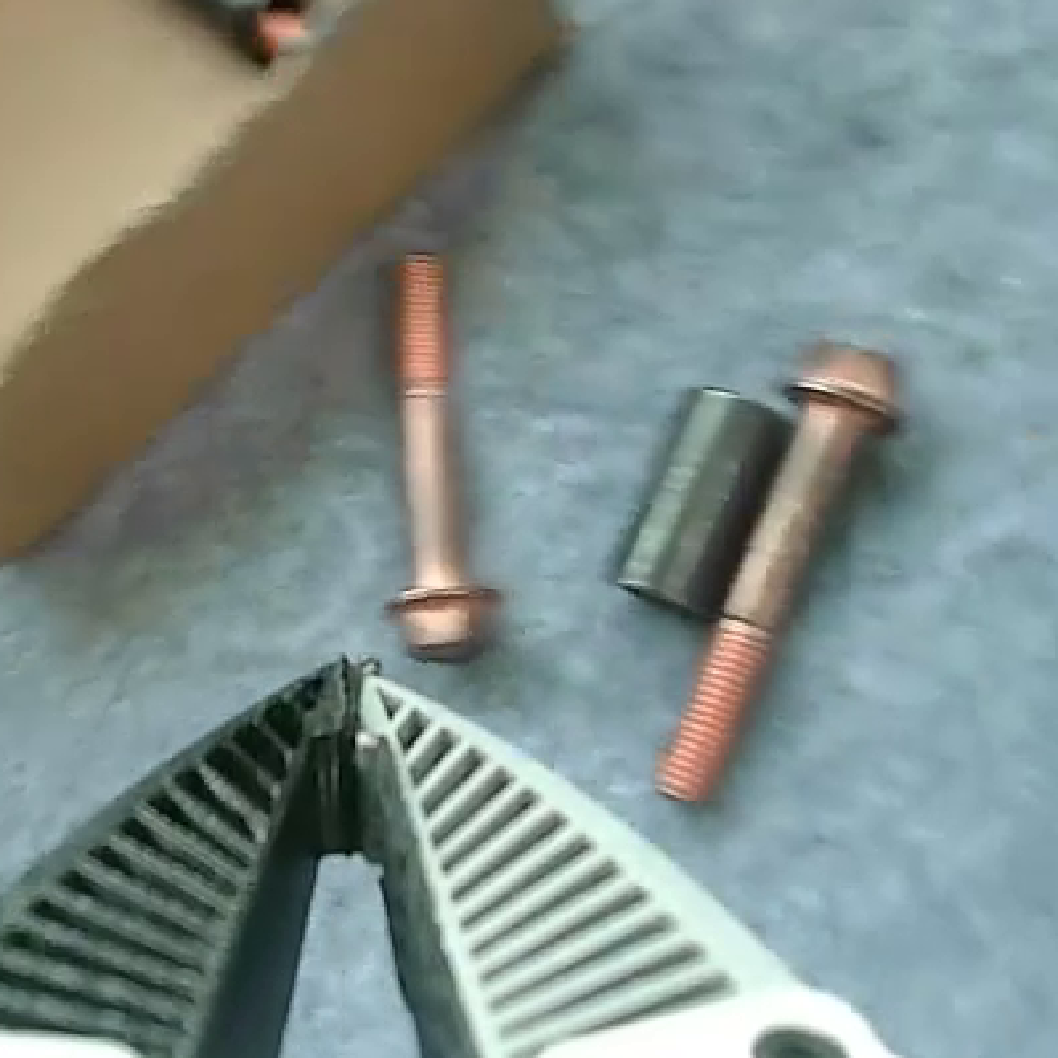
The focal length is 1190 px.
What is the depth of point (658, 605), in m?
0.193
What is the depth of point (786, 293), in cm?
19.9
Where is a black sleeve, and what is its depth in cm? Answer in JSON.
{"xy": [701, 499], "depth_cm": 18.3}
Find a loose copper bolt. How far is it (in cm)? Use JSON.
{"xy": [428, 446], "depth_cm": 20.4}
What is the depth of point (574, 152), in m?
0.219
